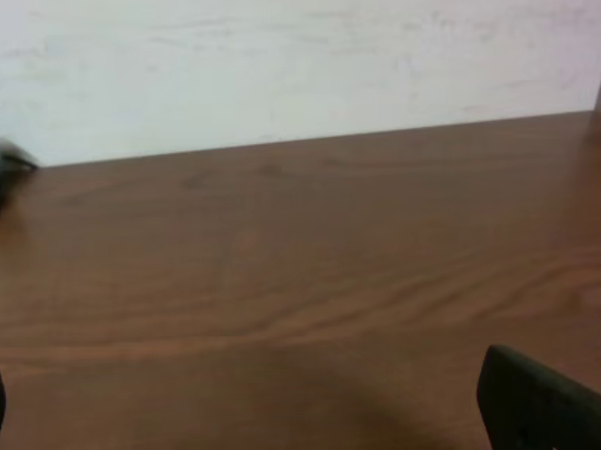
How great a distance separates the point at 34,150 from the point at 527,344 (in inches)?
21.67

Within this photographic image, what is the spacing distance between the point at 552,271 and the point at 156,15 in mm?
455

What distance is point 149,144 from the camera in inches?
22.76

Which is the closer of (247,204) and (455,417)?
(455,417)

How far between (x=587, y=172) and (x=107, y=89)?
1.747 feet

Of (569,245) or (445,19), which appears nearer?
(569,245)

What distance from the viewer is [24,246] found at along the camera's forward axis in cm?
41.4

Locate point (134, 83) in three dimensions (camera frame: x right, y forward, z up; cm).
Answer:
(-19.5, 53.6, 16.8)

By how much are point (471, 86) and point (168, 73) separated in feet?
1.25

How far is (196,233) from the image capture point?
43.6cm

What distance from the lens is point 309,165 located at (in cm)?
55.7

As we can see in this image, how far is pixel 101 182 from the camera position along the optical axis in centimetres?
52.5

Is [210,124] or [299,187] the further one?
[210,124]

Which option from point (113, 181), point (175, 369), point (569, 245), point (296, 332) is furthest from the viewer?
point (113, 181)

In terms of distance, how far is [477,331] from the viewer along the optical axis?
1.104ft

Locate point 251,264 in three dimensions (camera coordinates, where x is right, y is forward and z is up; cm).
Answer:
(-4.2, 39.7, -3.3)

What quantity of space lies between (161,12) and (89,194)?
217 millimetres

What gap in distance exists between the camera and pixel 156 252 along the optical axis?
407 millimetres

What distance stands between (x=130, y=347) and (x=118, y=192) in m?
0.24

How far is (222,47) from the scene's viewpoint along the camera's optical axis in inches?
21.20

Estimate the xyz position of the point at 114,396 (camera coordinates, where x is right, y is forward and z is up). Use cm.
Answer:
(-11.5, 27.9, -10.7)

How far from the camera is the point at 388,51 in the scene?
0.59 metres

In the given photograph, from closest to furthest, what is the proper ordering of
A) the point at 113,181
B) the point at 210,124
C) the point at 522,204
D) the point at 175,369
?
the point at 175,369, the point at 522,204, the point at 113,181, the point at 210,124
